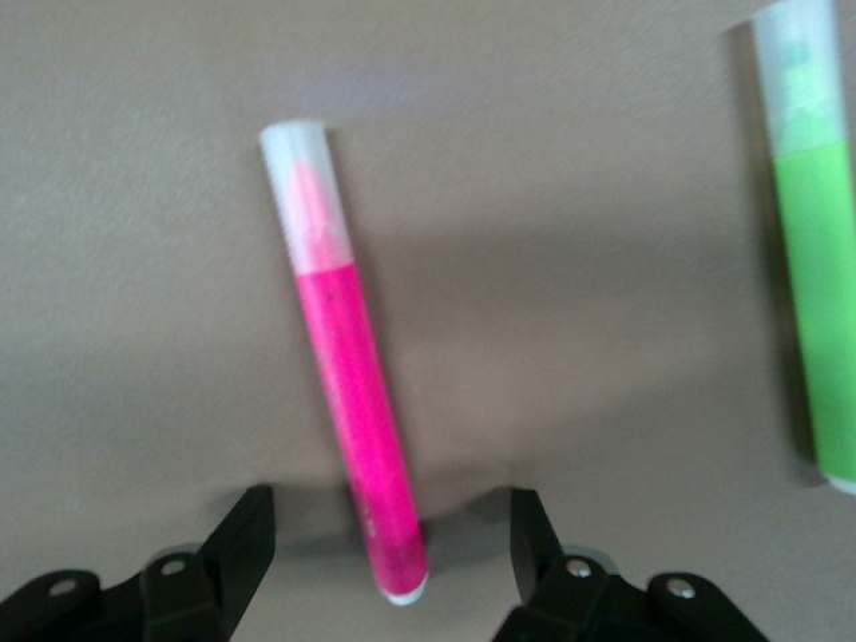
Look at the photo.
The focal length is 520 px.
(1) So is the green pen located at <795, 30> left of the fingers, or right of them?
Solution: Right
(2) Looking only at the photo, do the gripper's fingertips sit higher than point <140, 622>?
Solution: Yes
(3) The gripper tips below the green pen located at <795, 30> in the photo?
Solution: Yes
